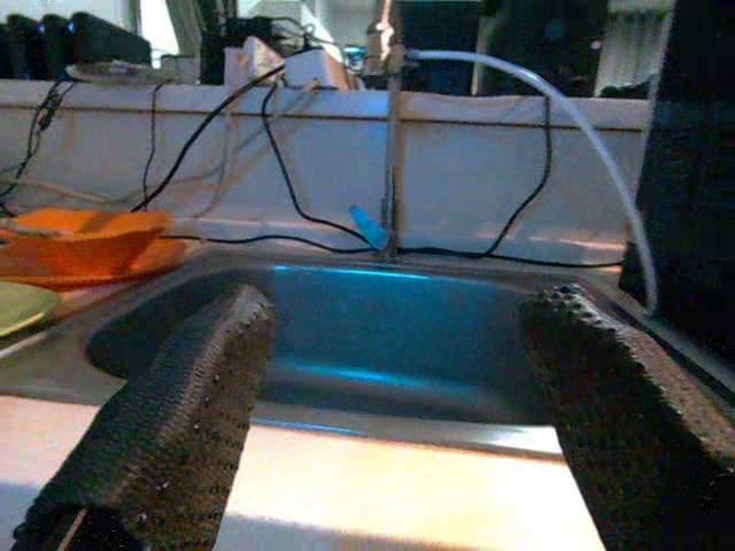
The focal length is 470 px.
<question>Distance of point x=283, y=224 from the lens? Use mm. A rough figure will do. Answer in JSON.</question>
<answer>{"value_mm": 716}</answer>
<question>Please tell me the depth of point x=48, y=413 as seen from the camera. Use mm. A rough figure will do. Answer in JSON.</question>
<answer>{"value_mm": 275}</answer>
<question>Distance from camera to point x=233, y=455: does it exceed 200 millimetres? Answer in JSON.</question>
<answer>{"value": false}</answer>
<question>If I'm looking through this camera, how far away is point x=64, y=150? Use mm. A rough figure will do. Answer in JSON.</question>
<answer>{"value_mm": 731}</answer>
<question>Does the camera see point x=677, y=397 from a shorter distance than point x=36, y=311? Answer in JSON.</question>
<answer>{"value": true}</answer>
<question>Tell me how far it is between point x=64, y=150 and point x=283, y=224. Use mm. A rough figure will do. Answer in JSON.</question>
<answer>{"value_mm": 371}</answer>
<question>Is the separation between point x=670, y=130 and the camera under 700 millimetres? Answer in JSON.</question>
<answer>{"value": true}</answer>
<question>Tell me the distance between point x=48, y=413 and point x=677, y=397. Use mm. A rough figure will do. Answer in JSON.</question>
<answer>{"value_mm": 322}</answer>
